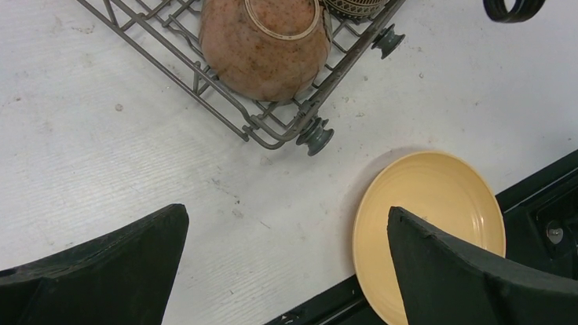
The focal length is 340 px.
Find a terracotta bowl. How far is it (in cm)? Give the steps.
Location: (264, 38)
Edge pixels: (199, 41), (330, 41)
Apparent size = 330 - 199 = 131 px
Physical size ≈ 11.7 cm
Distance = focal length × physical size / apparent size = 340 × 11.7 / 131 = 30.4 cm
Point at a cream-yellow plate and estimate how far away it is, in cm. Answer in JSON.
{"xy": [430, 184], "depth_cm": 39.3}
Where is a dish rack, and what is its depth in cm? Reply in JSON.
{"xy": [164, 16], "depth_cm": 32.6}
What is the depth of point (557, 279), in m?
0.072
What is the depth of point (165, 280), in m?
0.126
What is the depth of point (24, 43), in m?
0.288
